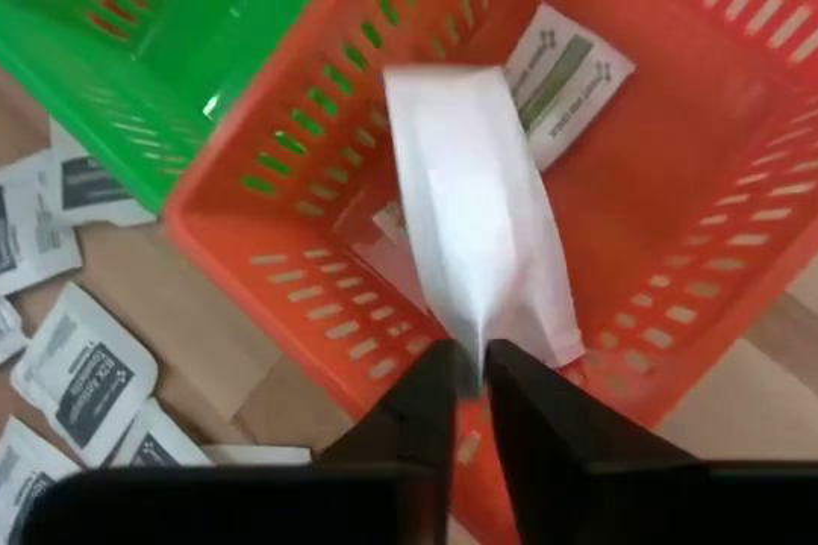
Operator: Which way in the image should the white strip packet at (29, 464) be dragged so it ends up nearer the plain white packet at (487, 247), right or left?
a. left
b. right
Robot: b.
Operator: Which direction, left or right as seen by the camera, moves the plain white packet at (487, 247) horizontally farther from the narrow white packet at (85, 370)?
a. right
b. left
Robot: a.
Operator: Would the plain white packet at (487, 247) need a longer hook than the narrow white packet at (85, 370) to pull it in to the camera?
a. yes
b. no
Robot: b.
